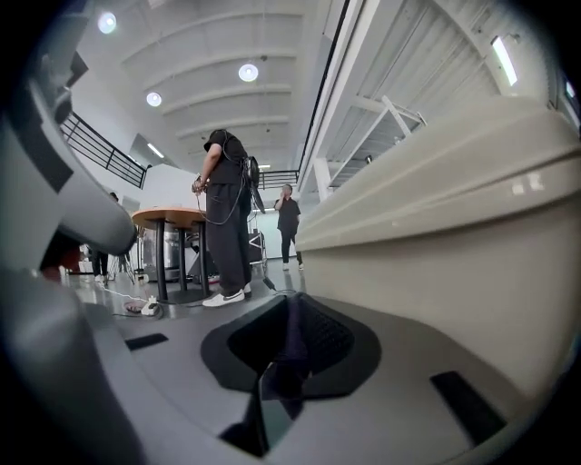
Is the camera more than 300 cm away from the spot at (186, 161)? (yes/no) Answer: Yes.
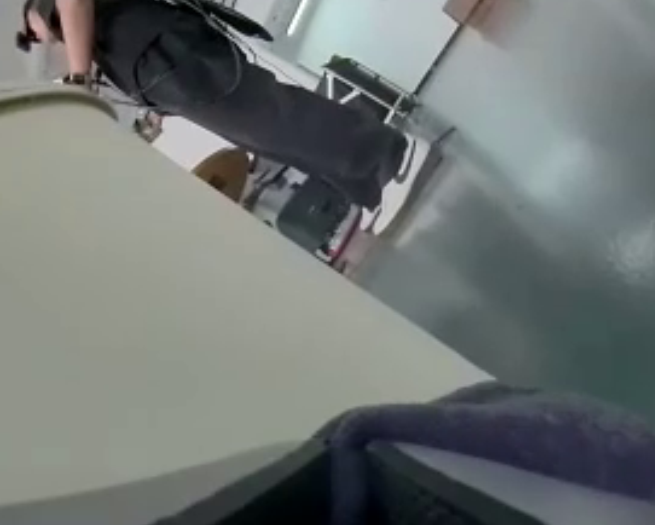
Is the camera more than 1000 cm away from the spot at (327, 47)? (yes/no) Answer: No.
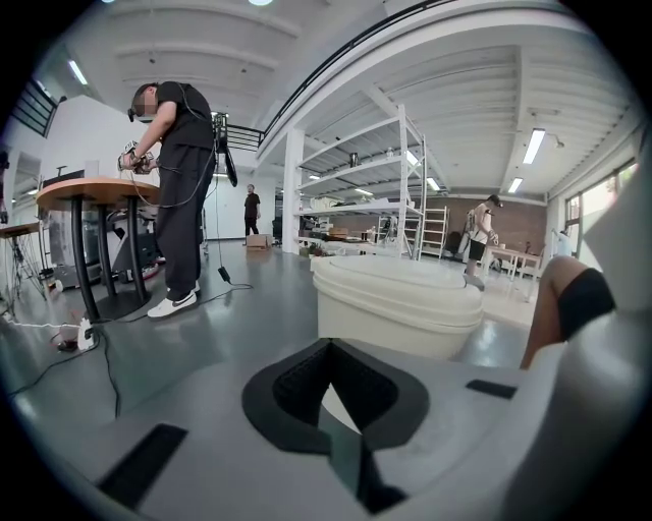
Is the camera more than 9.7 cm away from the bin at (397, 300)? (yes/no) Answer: Yes.
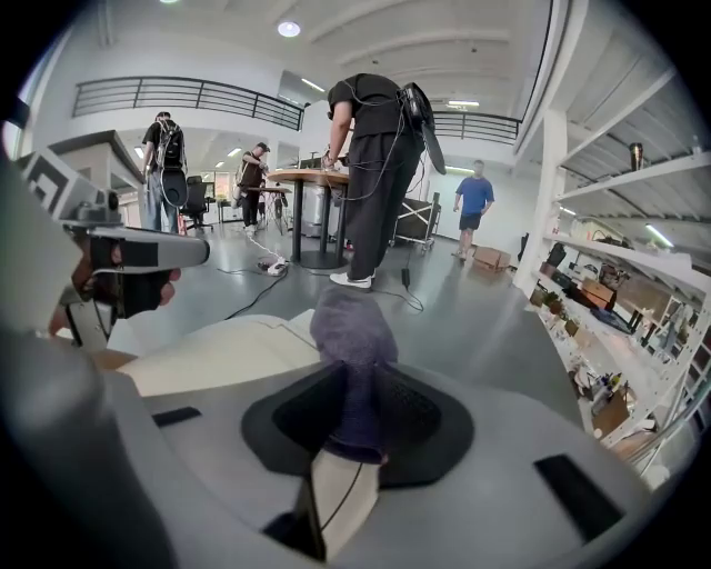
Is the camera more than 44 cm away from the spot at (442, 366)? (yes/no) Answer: Yes.
